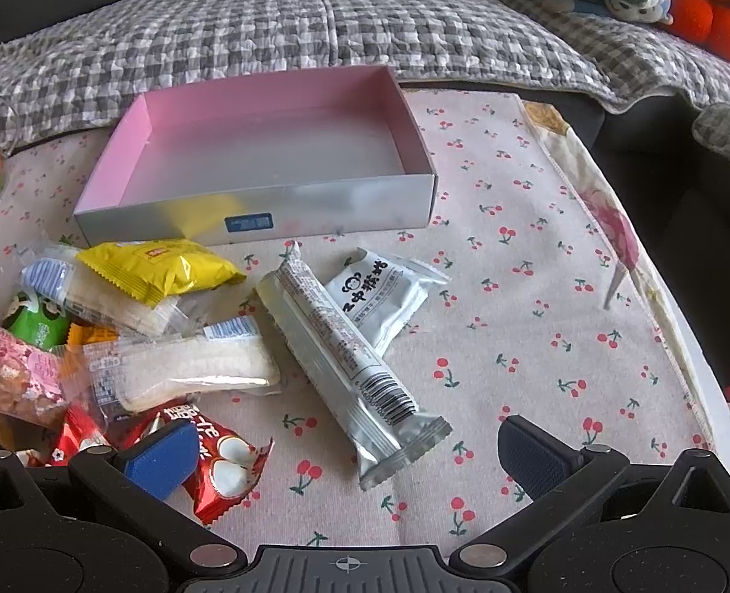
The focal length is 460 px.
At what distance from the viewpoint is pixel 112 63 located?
0.412 meters

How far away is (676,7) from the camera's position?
0.521 meters

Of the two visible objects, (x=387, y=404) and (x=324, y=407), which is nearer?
(x=387, y=404)

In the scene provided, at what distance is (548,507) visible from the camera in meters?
0.064

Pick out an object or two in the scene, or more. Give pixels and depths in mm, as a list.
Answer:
- long silver pack (348, 366): 213 mm
- pink box (257, 220): 297 mm
- white pack (385, 294): 261 mm
- counter (533, 329): 264 mm

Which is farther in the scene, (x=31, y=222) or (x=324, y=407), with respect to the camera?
(x=31, y=222)

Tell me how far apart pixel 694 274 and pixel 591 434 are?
0.442 metres

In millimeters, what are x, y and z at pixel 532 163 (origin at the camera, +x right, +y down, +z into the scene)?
(151, -120, 384)

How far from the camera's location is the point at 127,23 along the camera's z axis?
52.8cm

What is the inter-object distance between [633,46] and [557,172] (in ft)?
0.993

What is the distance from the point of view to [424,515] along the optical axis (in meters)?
0.195

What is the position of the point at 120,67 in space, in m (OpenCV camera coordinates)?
(-0.268, -0.257, 0.413)

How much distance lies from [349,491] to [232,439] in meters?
0.060

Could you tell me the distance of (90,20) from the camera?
632mm

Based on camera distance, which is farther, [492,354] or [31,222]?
[31,222]

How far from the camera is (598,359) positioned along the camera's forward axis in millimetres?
249

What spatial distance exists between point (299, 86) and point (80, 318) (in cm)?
30.2

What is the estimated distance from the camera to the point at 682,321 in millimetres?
276
